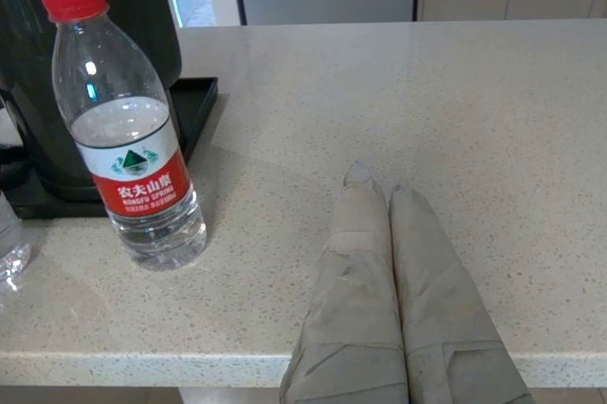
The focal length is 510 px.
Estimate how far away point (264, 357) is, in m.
0.328
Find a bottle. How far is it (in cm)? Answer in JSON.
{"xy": [107, 85], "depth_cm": 29.0}
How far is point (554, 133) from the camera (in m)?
0.504
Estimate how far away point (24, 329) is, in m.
0.353
